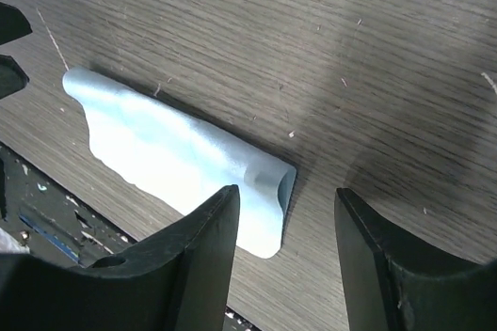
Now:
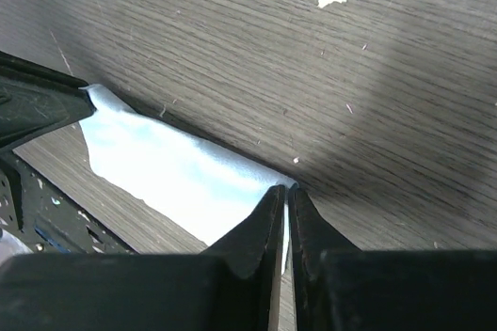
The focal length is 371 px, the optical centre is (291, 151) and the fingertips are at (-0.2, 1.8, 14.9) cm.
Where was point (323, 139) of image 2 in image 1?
[318, 113]
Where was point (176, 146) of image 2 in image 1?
[169, 126]
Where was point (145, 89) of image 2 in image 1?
[139, 69]
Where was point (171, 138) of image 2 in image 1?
[165, 118]
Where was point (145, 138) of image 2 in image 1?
[137, 118]
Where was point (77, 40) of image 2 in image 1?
[67, 20]
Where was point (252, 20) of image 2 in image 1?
out of view
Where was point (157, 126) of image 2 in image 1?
[150, 105]
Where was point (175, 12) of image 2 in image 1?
out of view
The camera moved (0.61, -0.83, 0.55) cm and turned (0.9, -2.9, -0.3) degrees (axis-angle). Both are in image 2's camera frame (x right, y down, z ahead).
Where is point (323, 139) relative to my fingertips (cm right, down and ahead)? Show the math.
Same point in image 1: (318, 113)
Lens distortion: small
Without the rotation = (318, 113) rotated by (-0.9, 2.9, 0.3) degrees = (337, 119)
Parallax in y = 119 - 139 = -20 px
Pixels from centre = 119 - 151 = -32 px
Depth = (focal length · move down - pixels from centre · move ahead) / parallax = (371 · (-0.83) - (-32) · 0.55) / (-20) = (-307.93 - (-17.6)) / (-20) = -290.33 / (-20) = 14.5 cm
Right of the camera = (x - centre x) · depth / focal length = (323 - 291) · 14.5 / 371 = 1.3 cm
Down from the camera = (y - centre y) · depth / focal length = (139 - 151) · 14.5 / 371 = -0.5 cm
From the fingertips = (right, down, depth) - fingertips = (1.3, -0.5, 14.5) - (-0.2, 1.8, 14.9) = (1.5, -2.3, -0.4) cm
Between the fingers? maybe
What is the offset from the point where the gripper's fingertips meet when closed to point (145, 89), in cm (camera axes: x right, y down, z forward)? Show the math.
Same point in image 1: (139, 69)
Lens distortion: small
Without the rotation = (139, 69) rotated by (-0.9, 2.9, 0.3) degrees = (161, 76)
Parallax in x = 161 - 145 = 16 px
Pixels from centre = 161 - 291 = -130 px
Depth = (focal length · move right - pixels from centre · move ahead) / parallax = (371 · 0.61 - (-130) · 0.55) / 16 = (226.31 - (-71.5)) / 16 = 297.81 / 16 = 18.6 cm
Right of the camera = (x - centre x) · depth / focal length = (145 - 291) · 18.6 / 371 = -7.3 cm
Down from the camera = (y - centre y) · depth / focal length = (89 - 151) · 18.6 / 371 = -3.1 cm
From the fingertips = (right, down, depth) - fingertips = (-7.3, -3.1, 18.6) - (-0.2, 1.8, 14.9) = (-7.1, -4.9, 3.7) cm
Between the fingers? no
